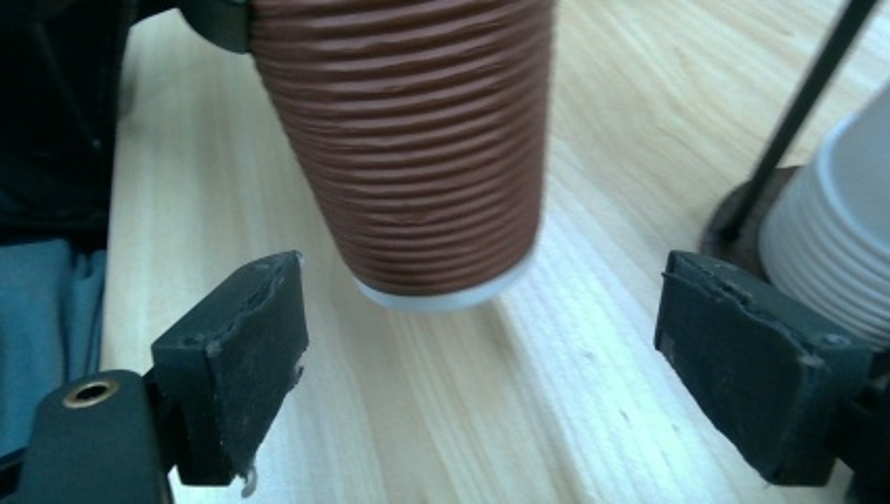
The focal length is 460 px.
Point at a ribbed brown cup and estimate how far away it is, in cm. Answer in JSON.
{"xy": [406, 80], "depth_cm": 8.4}
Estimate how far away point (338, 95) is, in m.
0.087
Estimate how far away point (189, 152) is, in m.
0.291
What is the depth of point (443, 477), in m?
0.167
